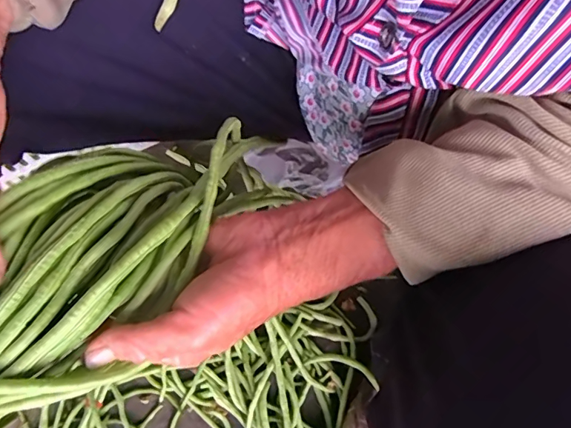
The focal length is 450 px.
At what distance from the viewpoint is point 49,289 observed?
22.2cm

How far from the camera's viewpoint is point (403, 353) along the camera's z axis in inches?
16.22

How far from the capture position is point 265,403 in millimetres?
502

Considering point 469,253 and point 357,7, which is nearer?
point 469,253

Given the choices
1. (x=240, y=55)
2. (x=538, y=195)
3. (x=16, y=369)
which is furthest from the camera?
(x=240, y=55)

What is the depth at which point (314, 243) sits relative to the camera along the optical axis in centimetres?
24.2

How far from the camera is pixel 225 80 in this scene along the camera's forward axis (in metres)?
0.369

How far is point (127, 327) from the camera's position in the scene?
22.6 cm

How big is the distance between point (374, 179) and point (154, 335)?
5.66 inches

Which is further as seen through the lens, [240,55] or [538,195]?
[240,55]

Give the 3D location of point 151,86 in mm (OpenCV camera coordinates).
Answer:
(-105, -100, 355)

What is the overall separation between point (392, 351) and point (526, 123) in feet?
0.848

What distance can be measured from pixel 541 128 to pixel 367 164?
0.091 metres

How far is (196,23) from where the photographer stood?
0.369m

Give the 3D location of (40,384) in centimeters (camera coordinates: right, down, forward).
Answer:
(-11.8, 8.3, 20.8)

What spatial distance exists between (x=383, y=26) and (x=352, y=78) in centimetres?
5.9

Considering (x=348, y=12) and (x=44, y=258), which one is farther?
(x=348, y=12)

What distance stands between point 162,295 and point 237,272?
0.165 ft

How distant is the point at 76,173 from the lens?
0.262 meters

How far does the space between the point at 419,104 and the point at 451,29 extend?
0.082 metres

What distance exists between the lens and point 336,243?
242mm

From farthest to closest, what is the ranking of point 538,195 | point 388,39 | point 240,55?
1. point 240,55
2. point 388,39
3. point 538,195

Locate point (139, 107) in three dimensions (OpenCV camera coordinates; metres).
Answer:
(-0.115, -0.083, 0.353)
